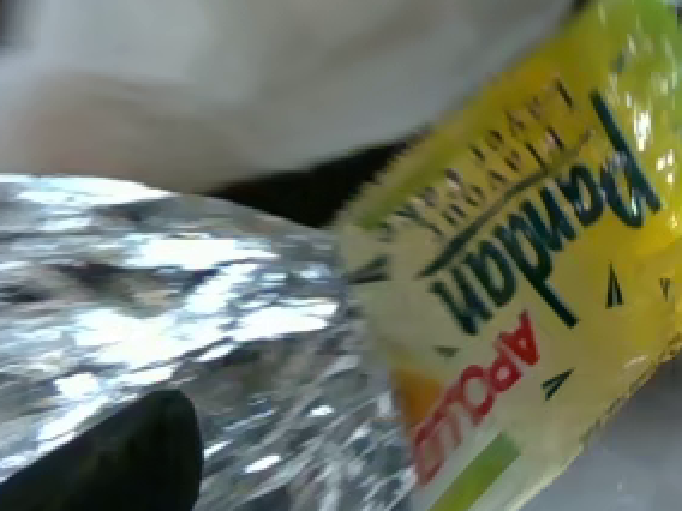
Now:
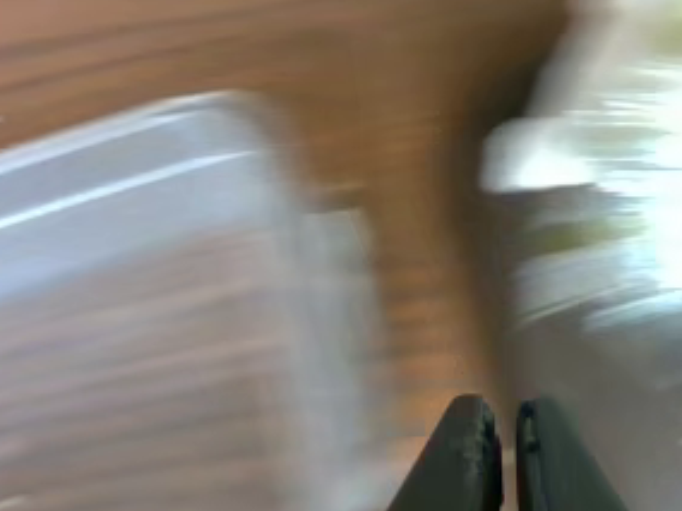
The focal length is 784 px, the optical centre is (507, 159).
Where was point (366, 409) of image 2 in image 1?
out of view
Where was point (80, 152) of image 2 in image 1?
out of view
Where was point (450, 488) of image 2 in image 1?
on the gripper
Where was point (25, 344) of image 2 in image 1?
out of view
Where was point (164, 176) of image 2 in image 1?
out of view
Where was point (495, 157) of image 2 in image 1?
out of view
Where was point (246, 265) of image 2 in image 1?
out of view
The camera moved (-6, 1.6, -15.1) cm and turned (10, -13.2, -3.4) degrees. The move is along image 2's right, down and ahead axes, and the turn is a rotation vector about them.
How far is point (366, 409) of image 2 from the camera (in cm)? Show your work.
Same point in image 1: out of view, so can't triangulate
Depth by eye ≈ 28.0 cm
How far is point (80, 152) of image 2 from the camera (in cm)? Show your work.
Same point in image 1: out of view, so can't triangulate
Depth by eye ≈ 21.7 cm
